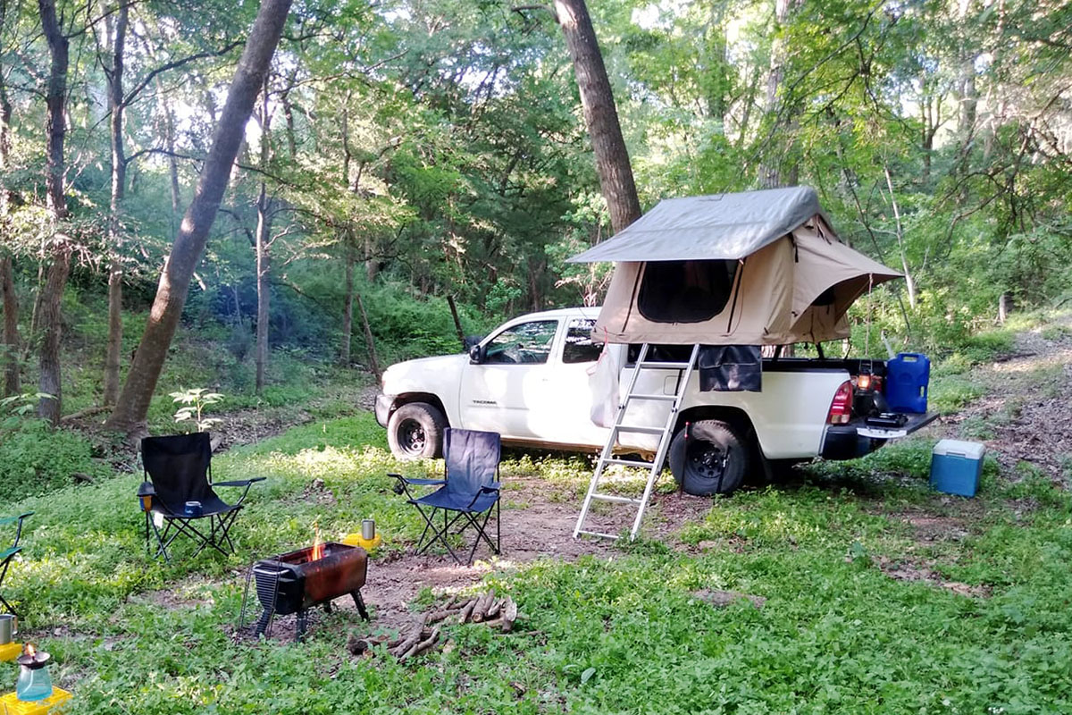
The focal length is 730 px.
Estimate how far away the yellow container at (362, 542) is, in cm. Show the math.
Edges: (341, 540), (381, 543)
Physical span ≈ 28.2 cm
Span in pixels = √((381 - 341)² + (543 - 540)²) = 40 px
Depth = focal length × physical span / span in pixels = 730 × 28.2 / 40 = 514.6 cm
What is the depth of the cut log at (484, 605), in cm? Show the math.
Edges: (492, 588), (473, 622)
Physical span ≈ 21.7 cm
Span in pixels = √((492 - 473)² + (622 - 588)²) = 39 px
Depth = focal length × physical span / span in pixels = 730 × 21.7 / 39 = 406.2 cm
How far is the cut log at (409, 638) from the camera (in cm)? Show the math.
Edges: (429, 618), (392, 655)
Physical span ≈ 27.0 cm
Span in pixels = √((429 - 392)² + (655 - 618)²) = 52 px
Depth = focal length × physical span / span in pixels = 730 × 27.0 / 52 = 379.0 cm
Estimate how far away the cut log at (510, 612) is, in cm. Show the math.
Edges: (513, 598), (503, 632)
Physical span ≈ 19.0 cm
Span in pixels = √((513 - 503)² + (632 - 598)²) = 35 px
Depth = focal length × physical span / span in pixels = 730 × 19.0 / 35 = 396.3 cm
